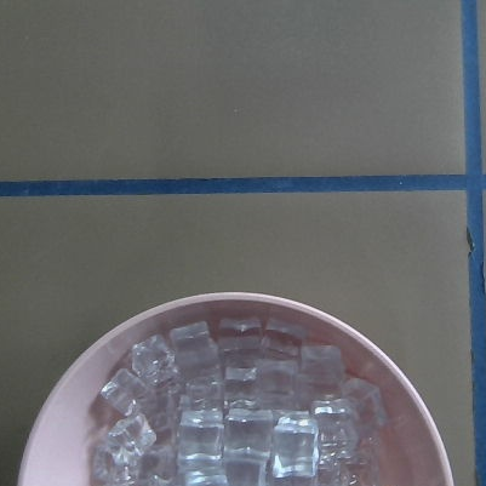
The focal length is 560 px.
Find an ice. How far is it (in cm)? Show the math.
Position in the image: (249, 427)
Endpoints: (226, 432), (272, 434)
Span in pixels = sqrt((272 - 226)**2 + (434 - 432)**2) = 46 px
Real span ~ 2.5 cm
Distance from the camera = focal length * real span / span in pixels = 560 * 2.5 / 46 = 30.4 cm
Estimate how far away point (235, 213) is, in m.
0.36
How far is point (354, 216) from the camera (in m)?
0.36
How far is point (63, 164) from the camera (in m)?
0.37
